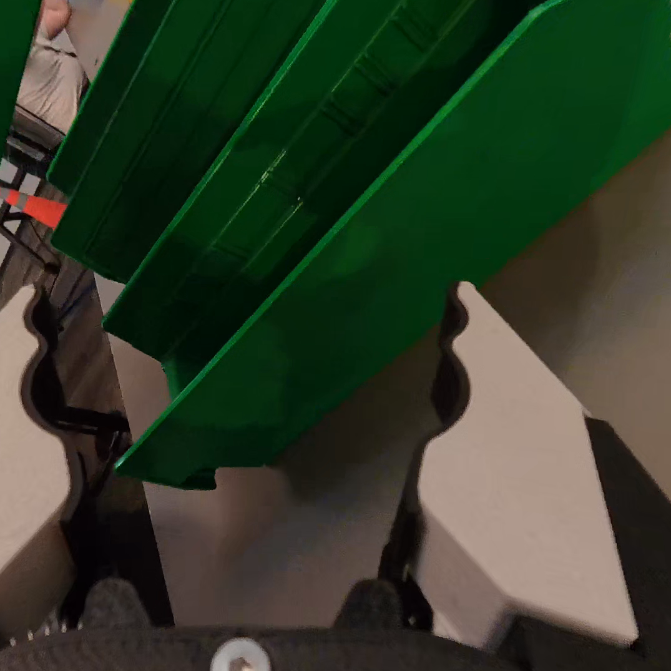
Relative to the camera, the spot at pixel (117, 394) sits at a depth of 242 cm.
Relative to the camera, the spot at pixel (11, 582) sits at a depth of 6 cm.
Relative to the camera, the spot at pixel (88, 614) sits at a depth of 5 cm.
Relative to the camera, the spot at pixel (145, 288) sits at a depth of 28 cm.
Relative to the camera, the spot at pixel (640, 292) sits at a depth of 21 cm.
